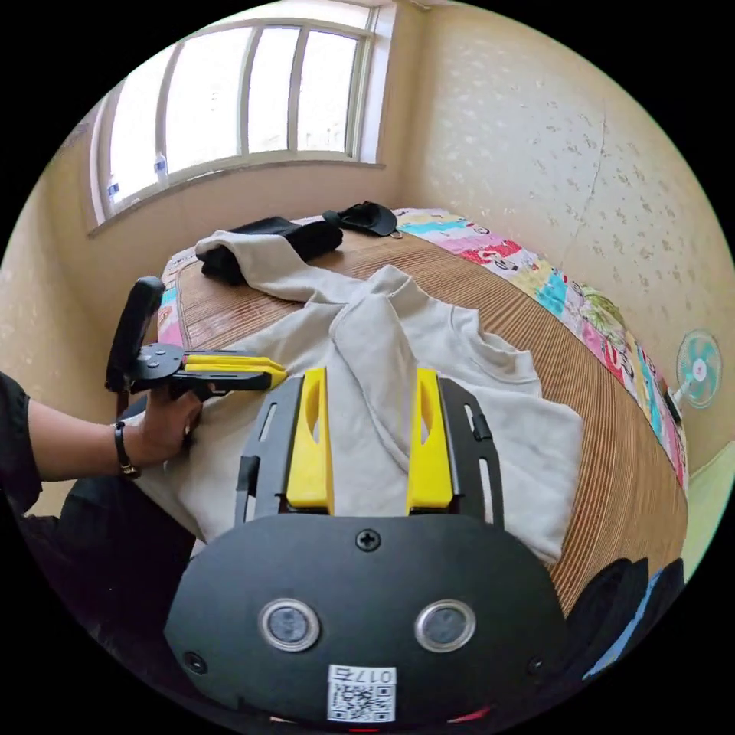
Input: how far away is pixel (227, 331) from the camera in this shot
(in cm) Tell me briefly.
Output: The estimated depth of pixel (227, 331) from the camera is 39.8cm.
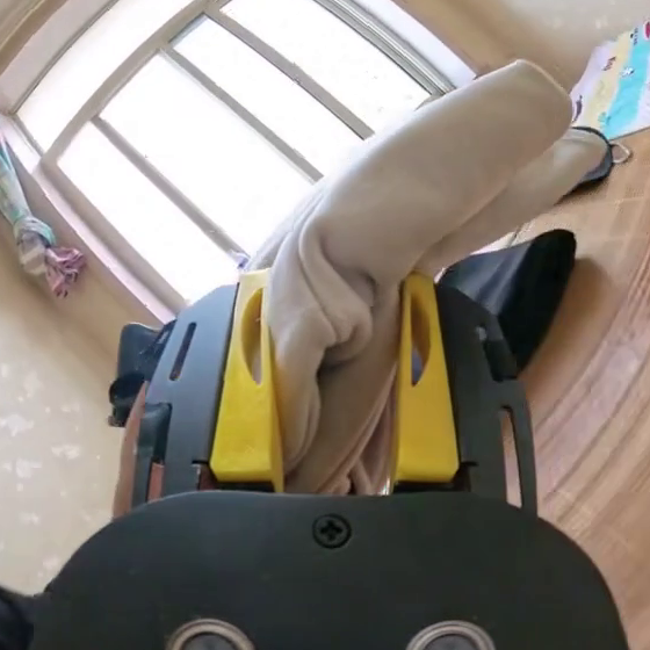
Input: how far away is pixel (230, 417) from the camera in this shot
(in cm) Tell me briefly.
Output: The estimated depth of pixel (230, 417) from the camera is 7.3cm.
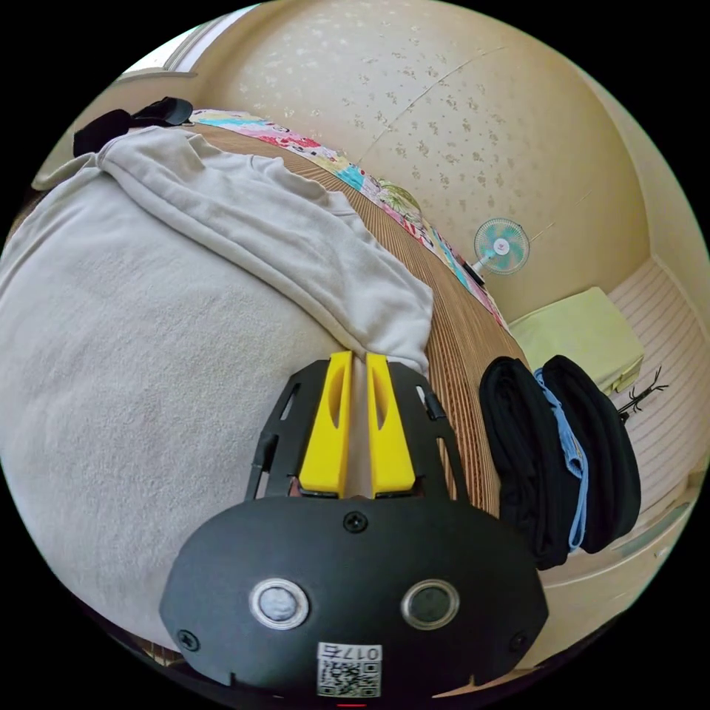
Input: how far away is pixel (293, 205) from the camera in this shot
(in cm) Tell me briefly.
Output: The estimated depth of pixel (293, 205) from the camera is 22.0cm.
